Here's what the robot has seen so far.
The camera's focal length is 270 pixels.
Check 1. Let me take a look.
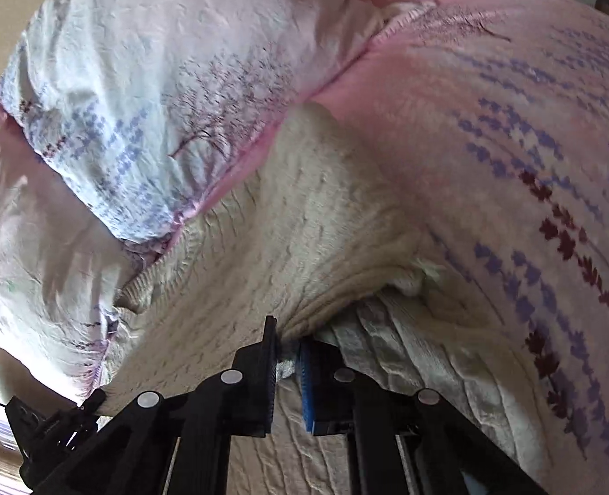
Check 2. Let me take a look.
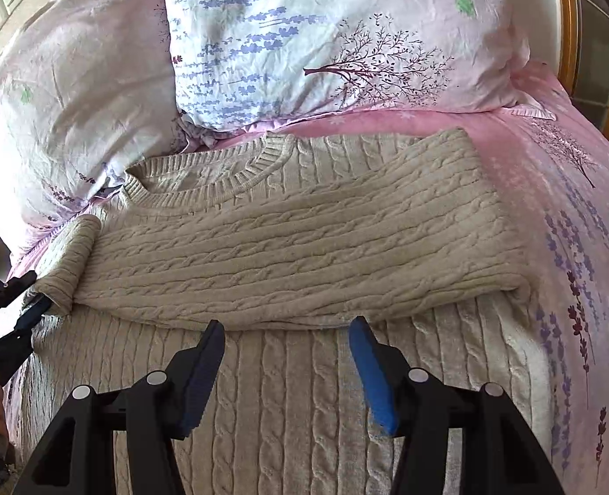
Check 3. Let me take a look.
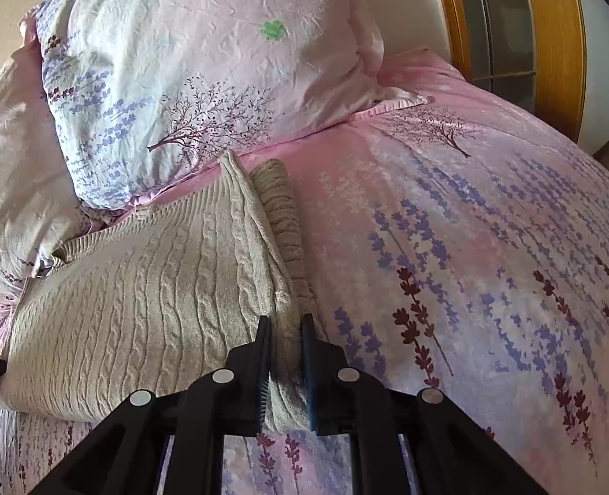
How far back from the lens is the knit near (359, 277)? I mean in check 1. approximately 9.8 cm
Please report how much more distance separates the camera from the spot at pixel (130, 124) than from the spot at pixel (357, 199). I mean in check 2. approximately 5.2 cm
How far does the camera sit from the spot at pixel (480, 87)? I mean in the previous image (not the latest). approximately 19.3 cm
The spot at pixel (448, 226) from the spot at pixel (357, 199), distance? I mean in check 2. approximately 6.5 cm
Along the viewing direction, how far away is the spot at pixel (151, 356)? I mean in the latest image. approximately 12.8 cm
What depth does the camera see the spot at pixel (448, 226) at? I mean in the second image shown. approximately 13.9 cm
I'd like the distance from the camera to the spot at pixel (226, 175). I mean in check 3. approximately 21.7 cm
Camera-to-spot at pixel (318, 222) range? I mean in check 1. approximately 12.3 cm
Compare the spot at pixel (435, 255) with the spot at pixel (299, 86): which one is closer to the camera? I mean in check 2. the spot at pixel (435, 255)
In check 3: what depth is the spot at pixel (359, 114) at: approximately 28.1 cm
